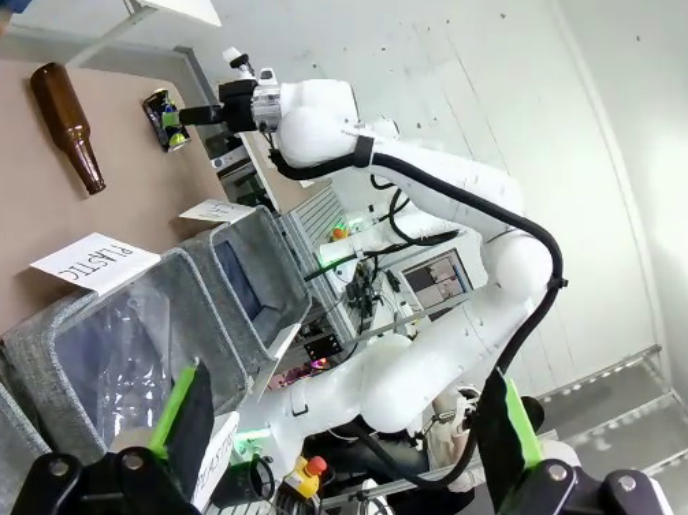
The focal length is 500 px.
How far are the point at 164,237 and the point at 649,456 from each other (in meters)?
3.229

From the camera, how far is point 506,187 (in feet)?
2.562

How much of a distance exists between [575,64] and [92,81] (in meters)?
3.162

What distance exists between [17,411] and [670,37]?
2685 mm

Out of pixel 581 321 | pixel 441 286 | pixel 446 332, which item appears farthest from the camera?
pixel 581 321

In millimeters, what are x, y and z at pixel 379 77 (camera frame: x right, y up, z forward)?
(258, 1253, 3300)

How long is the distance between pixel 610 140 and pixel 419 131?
135.7 centimetres

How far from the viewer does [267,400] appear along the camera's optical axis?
3.176ft

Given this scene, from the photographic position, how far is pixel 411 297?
2741 mm

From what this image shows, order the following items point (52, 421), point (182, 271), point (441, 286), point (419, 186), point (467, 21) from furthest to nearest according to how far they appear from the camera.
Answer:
1. point (467, 21)
2. point (441, 286)
3. point (419, 186)
4. point (182, 271)
5. point (52, 421)

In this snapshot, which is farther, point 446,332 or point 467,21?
point 467,21

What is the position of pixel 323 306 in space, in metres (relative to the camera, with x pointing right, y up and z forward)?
(-0.083, -0.201, 2.023)

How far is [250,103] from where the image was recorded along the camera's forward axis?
81.7cm

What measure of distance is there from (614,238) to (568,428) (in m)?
1.405

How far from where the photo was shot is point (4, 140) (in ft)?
1.604

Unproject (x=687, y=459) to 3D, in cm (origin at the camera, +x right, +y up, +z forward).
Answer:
(220.5, -126.5, 243.7)

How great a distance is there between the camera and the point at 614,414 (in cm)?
314.2

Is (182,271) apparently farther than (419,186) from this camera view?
No

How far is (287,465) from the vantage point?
38.01 inches

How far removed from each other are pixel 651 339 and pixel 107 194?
3981 mm

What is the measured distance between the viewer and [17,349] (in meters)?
0.377

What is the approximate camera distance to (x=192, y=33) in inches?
133.92

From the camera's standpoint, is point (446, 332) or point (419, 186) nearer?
point (419, 186)
